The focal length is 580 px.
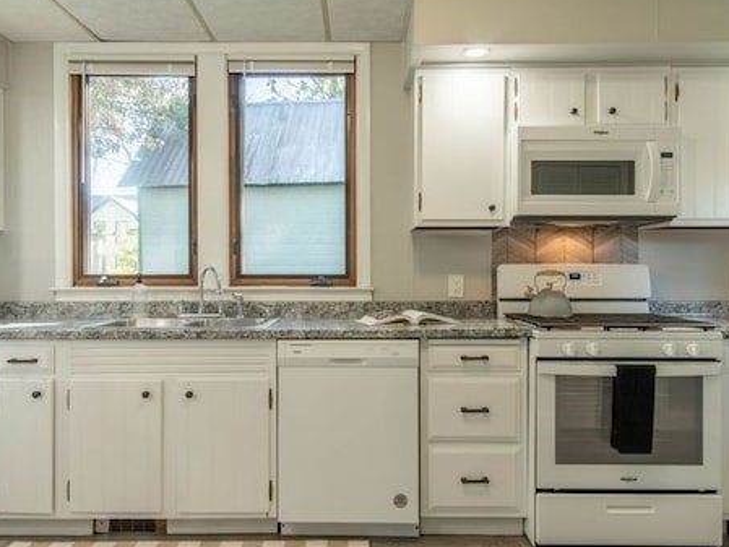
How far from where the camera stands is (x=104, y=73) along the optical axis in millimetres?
3035

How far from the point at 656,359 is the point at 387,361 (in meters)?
1.10

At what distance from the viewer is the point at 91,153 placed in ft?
10.1

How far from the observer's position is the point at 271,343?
97.0 inches

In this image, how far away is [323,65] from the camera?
3.07m

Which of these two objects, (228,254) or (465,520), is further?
(228,254)

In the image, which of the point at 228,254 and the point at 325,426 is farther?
the point at 228,254

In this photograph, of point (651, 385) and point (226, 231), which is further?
point (226, 231)

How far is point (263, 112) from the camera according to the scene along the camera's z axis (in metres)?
3.11

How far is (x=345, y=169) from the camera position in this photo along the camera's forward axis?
3.11m

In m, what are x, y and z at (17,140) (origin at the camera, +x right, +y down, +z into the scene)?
(-1.86, -0.71, 3.04)

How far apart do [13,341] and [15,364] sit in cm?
10

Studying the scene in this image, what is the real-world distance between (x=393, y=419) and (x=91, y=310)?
5.65ft

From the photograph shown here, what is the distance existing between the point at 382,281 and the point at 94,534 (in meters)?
1.78

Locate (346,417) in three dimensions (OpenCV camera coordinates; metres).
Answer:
(-0.08, 0.61, 2.46)

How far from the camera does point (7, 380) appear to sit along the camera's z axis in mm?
2435

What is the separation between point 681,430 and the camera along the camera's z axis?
2.42 metres

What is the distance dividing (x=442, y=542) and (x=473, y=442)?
0.45m

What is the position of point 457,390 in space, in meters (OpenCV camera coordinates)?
(0.39, 0.50, 2.49)

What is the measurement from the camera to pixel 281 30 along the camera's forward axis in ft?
9.51

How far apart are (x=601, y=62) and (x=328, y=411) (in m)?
2.03
